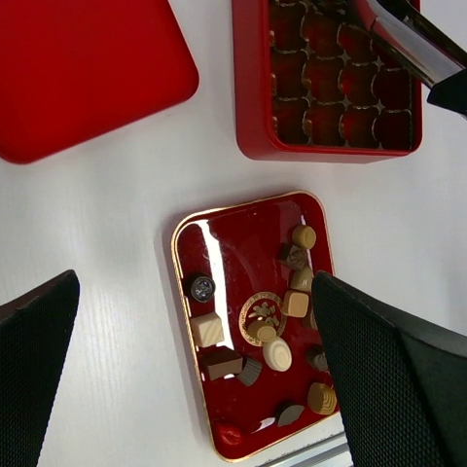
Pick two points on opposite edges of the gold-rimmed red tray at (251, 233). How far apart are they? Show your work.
True size: about 23.6 cm
Opposite edges: (241, 205), (289, 436)
Size in pixels = sqrt((289 - 241)^2 + (436 - 205)^2) = 236 px
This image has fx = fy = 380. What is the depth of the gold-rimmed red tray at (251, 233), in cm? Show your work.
Depth = focal length * true size / size in pixels = 380 * 23.6 / 236 = 38.0 cm
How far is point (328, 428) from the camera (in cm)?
42.3
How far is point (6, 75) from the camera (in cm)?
29.3
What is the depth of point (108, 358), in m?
0.330
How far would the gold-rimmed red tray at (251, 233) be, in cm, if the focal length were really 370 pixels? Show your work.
Depth = focal length * true size / size in pixels = 370 * 23.6 / 236 = 37.0 cm
